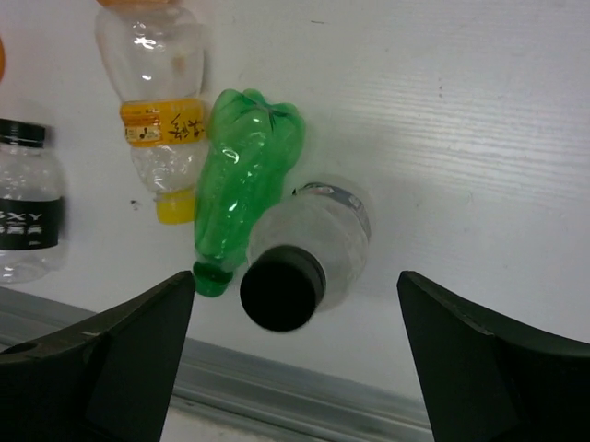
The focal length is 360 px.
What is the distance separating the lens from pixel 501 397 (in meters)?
0.073

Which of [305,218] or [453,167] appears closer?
[305,218]

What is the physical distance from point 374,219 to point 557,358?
0.215m

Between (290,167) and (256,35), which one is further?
(256,35)

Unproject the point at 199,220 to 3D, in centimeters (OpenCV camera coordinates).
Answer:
(-6.8, -0.2, 24.8)

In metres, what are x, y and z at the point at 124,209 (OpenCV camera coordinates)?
(-0.152, -0.012, 0.314)

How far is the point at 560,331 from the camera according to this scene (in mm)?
260

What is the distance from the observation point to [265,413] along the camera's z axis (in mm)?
331

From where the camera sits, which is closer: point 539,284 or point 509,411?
point 509,411

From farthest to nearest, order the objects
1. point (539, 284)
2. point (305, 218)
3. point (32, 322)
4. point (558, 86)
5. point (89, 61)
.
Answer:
point (32, 322)
point (89, 61)
point (539, 284)
point (558, 86)
point (305, 218)

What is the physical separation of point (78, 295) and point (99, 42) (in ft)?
0.763

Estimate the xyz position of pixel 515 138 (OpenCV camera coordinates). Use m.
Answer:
(0.145, -0.057, 0.241)

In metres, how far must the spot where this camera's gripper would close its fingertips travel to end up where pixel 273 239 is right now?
0.020

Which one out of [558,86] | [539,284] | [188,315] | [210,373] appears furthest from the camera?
[210,373]

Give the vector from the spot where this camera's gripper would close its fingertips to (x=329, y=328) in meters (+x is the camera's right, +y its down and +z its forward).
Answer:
(0.027, 0.063, 0.149)

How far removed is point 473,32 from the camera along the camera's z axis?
23.3 centimetres

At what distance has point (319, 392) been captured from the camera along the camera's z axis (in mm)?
314

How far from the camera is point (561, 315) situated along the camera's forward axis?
0.845 ft

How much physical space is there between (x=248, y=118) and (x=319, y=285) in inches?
4.88

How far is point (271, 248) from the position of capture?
0.461 feet

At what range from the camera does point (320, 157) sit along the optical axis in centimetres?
27.0

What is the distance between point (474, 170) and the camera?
0.250 metres

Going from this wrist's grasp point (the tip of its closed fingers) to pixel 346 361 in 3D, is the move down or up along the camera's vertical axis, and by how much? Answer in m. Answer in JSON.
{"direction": "down", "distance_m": 0.092}

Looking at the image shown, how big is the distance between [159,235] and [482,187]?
0.258 m

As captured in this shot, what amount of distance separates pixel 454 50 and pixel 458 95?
1.15 inches

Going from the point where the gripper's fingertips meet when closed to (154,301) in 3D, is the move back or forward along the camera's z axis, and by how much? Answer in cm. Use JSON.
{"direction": "back", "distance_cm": 3.7}

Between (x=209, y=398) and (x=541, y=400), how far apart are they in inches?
13.22
